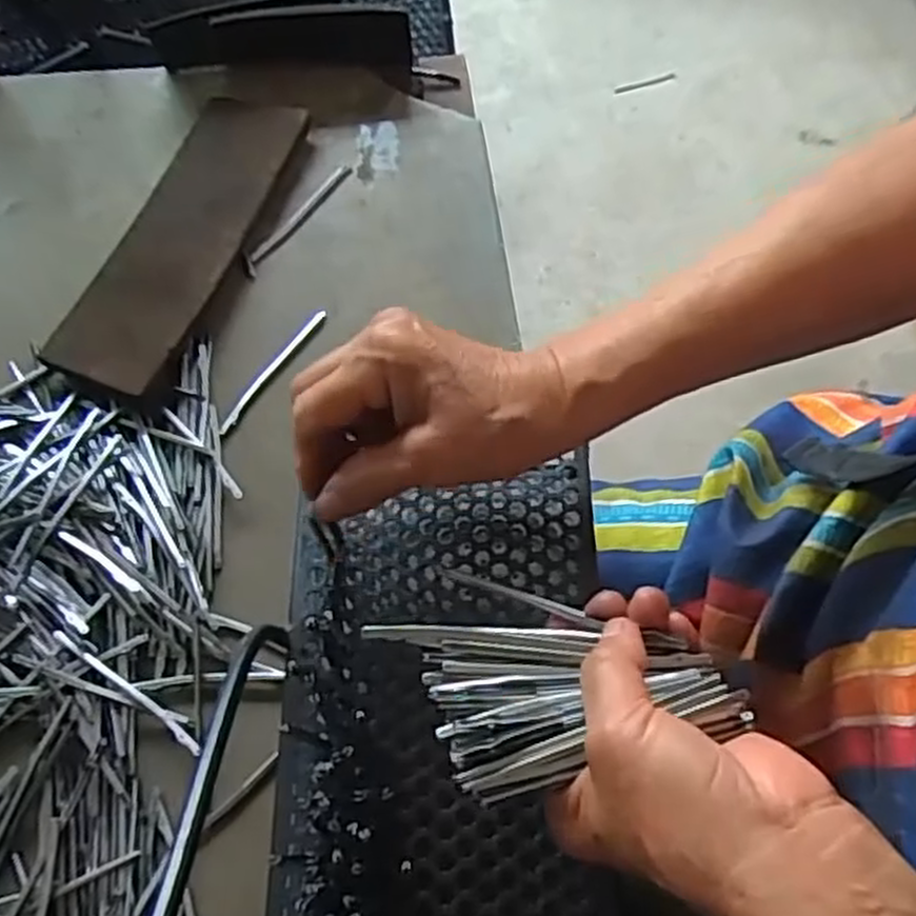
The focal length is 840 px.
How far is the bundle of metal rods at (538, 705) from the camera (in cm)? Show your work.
Edge pixels: (363, 627), (753, 720)
True span: about 15.1 cm
Span in pixels = sqrt((753 - 363)^2 + (720 - 627)^2) = 401 px
Distance = focal length * true span / span in pixels = 840 * 15.1 / 401 = 31.6 cm
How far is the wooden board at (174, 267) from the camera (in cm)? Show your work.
Edge pixels: (273, 106), (88, 381)
True span: about 22.5 cm
Span in pixels = sqrt((273 - 88)^2 + (381 - 106)^2) = 331 px
Distance = focal length * true span / span in pixels = 840 * 22.5 / 331 = 57.1 cm
